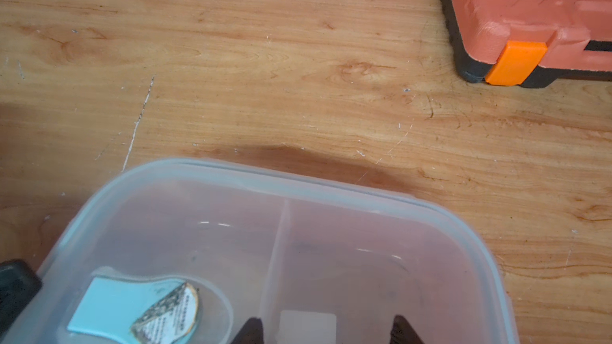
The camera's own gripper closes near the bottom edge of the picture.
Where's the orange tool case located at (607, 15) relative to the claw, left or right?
right
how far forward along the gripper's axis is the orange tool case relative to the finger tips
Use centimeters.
20.7 cm
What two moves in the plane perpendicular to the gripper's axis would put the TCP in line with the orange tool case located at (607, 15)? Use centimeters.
24.4 cm to the right / 10.5 cm up
